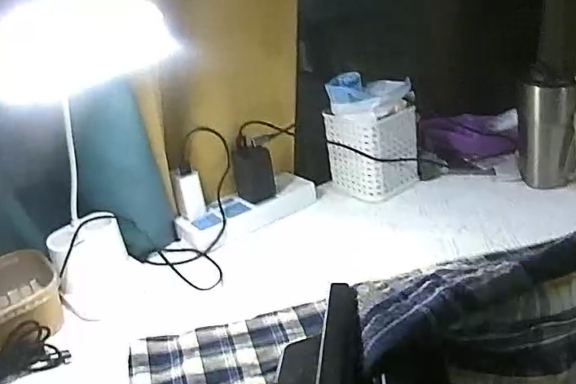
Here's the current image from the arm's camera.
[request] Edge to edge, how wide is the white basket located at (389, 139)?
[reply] 4.7in.
